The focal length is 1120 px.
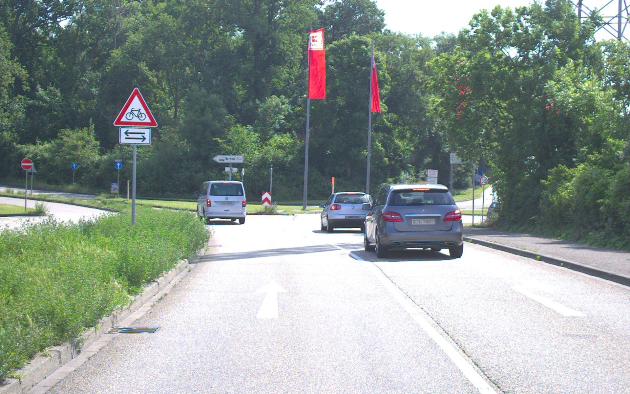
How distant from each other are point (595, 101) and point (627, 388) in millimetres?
27329

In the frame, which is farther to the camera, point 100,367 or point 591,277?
point 591,277

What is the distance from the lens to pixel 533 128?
124 feet

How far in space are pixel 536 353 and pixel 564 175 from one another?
2315cm

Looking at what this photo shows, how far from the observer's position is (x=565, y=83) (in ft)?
122

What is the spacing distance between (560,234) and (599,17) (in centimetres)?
1468

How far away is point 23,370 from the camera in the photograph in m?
7.68

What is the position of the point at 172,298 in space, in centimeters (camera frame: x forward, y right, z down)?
(1639, -205, 152)

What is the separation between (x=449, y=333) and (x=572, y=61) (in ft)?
89.6

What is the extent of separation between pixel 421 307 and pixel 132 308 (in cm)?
391

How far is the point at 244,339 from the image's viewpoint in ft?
38.9

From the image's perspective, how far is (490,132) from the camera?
40.6 metres

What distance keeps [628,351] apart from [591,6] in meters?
37.9

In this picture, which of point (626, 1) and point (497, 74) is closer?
point (497, 74)

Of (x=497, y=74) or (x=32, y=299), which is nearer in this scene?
(x=32, y=299)

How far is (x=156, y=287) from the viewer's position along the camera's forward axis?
556 inches

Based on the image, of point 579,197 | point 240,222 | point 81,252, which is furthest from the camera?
point 240,222

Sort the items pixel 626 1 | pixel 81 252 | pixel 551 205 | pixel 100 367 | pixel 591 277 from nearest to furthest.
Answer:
pixel 100 367
pixel 81 252
pixel 591 277
pixel 551 205
pixel 626 1

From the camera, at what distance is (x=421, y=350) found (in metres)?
11.0

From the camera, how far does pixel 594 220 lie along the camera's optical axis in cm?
2875

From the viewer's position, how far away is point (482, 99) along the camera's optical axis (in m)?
41.1

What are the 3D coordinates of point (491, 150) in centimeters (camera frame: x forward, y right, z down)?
(4277, 678, -159)

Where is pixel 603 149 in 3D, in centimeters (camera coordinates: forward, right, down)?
(3536, 915, -136)
